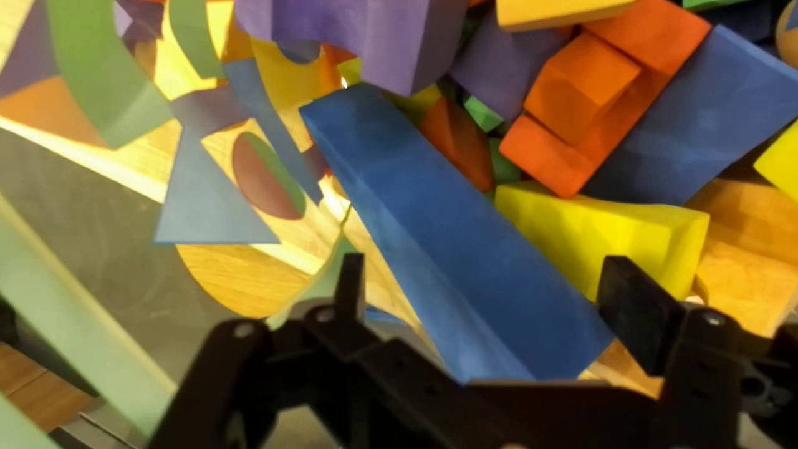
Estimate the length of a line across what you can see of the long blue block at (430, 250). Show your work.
Actual span ~ 5.0 cm
Opposite edges: (398, 282), (485, 197)
Span in the image = sqrt((485 - 398)**2 + (282 - 197)**2) = 122 px
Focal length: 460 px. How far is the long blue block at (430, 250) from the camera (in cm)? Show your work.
Depth = focal length * actual span / span in the image = 460 * 5.0 / 122 = 18.9 cm
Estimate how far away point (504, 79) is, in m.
0.185
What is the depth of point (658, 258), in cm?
15.9
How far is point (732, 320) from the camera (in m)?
0.116
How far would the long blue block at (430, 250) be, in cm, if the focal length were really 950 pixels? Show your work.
Depth = focal length * actual span / span in the image = 950 * 5.0 / 122 = 38.9 cm
